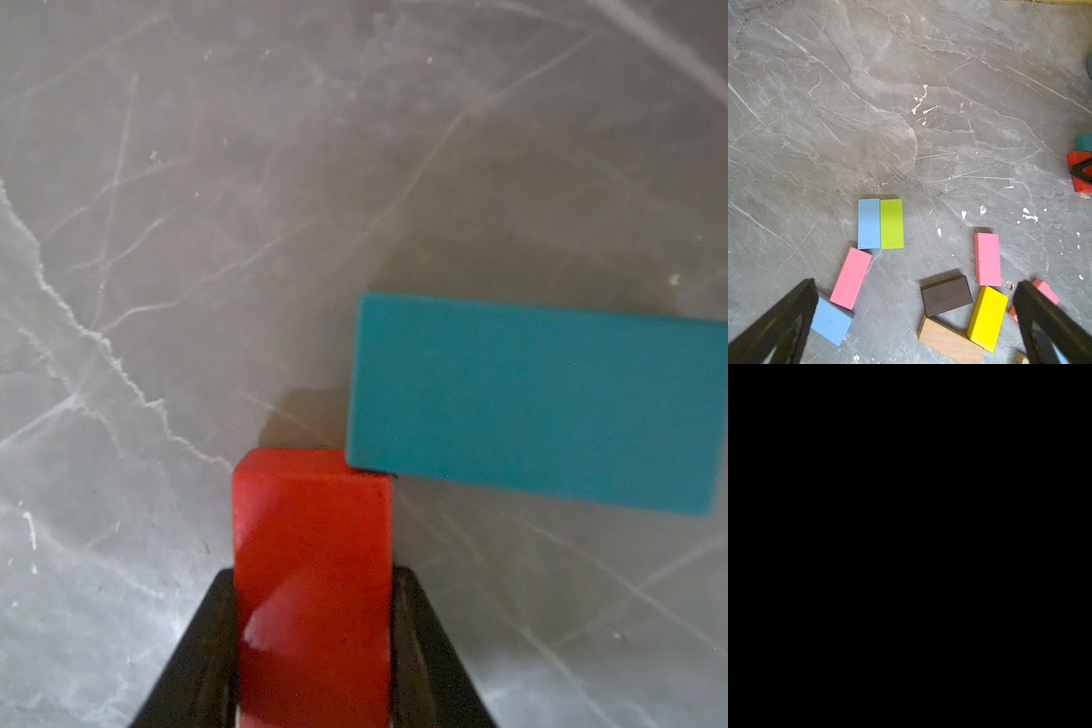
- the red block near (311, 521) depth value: 8 centimeters
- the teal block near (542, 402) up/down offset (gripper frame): 5 centimeters up
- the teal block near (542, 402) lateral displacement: 4 centimeters to the right
